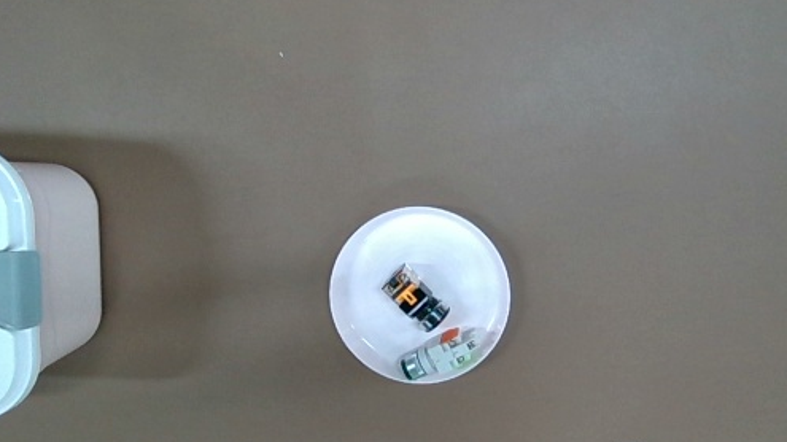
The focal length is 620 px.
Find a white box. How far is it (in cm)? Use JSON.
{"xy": [0, 282], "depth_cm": 49.3}
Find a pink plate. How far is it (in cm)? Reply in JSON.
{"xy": [466, 267], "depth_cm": 63.6}
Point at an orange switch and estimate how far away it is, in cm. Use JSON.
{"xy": [414, 298], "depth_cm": 61.0}
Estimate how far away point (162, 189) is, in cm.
64.1
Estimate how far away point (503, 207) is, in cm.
63.1
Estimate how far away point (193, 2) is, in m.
0.616
